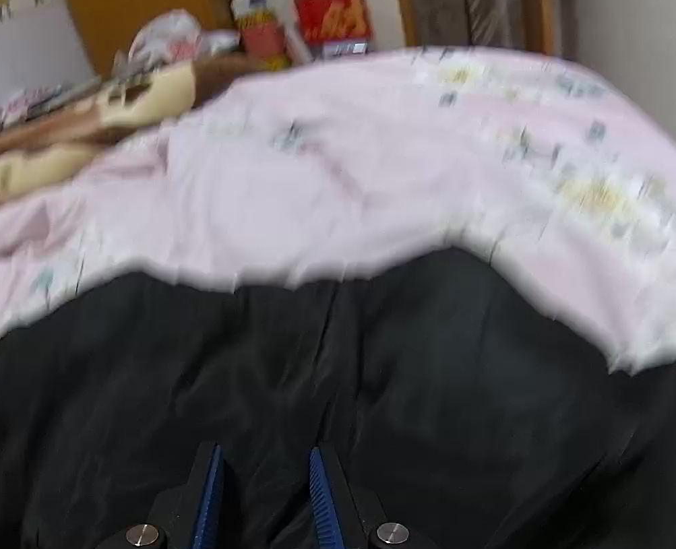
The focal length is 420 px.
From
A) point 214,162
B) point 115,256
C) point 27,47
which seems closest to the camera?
point 115,256

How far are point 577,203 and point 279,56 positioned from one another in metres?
2.207

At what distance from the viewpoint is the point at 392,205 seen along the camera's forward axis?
0.407 m

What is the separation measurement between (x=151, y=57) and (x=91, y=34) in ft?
2.404

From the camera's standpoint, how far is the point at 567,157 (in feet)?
1.424

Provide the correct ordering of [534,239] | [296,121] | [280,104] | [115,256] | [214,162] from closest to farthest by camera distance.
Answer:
[534,239] < [115,256] < [214,162] < [296,121] < [280,104]

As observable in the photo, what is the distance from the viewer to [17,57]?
1416mm

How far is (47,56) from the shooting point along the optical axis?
1.613 meters

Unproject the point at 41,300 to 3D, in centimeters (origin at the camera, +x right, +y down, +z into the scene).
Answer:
(-31.4, 1.6, 36.4)

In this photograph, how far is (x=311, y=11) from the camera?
207.0 cm

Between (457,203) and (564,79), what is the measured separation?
0.563 meters

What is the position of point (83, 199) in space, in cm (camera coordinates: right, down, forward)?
(-36.5, -12.7, 52.8)

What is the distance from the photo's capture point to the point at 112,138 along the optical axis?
739mm

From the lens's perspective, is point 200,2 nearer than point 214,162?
No

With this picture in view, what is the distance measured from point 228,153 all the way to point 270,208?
0.150 m

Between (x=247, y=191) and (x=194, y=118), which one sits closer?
(x=247, y=191)

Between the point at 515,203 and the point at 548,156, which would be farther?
the point at 548,156

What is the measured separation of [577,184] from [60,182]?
0.829 meters

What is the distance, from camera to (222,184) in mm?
468

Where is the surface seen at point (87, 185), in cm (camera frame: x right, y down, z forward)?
(-39.7, -16.4, 58.5)

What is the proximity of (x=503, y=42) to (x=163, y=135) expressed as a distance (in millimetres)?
2635

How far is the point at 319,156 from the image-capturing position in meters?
0.517

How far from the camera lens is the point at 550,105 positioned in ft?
1.880
